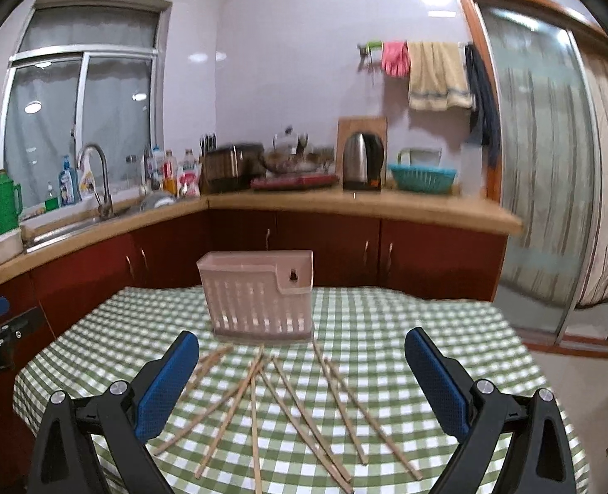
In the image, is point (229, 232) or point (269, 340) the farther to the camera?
point (229, 232)

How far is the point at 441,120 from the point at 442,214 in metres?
0.69

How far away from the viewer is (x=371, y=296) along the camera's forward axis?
0.57 meters

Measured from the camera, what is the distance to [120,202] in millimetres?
1112

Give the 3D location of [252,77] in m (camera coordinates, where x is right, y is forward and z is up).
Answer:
(-0.331, 1.379, 1.120)

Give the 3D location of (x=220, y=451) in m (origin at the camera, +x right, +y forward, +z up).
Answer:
(-0.098, 0.214, -0.237)

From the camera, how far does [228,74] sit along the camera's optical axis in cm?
145.9

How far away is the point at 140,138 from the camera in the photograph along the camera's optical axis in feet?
4.34

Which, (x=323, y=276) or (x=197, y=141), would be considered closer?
(x=323, y=276)

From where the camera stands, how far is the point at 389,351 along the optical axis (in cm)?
38.3

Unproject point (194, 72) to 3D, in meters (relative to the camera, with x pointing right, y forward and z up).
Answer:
(-0.760, 1.362, 1.243)

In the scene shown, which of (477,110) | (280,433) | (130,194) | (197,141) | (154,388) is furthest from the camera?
(197,141)

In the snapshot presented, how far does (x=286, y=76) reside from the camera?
127.0 centimetres

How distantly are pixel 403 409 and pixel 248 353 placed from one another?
261 millimetres

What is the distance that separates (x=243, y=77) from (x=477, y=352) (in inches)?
72.78

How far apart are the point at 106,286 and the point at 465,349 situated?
39.36 inches

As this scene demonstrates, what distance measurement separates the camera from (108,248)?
66.6 centimetres

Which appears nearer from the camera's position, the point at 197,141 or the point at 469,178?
the point at 469,178

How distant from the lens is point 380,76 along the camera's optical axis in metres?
1.03

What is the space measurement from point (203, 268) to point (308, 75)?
4.301 feet

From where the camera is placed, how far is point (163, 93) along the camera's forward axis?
122.5 cm

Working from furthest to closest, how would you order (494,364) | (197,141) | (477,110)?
(197,141) → (477,110) → (494,364)

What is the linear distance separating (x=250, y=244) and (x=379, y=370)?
741 millimetres
